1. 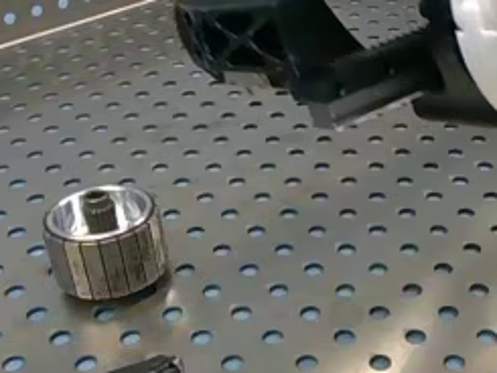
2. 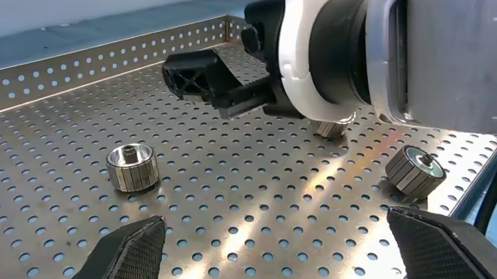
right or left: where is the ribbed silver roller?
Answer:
left
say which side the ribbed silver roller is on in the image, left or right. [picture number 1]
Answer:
left
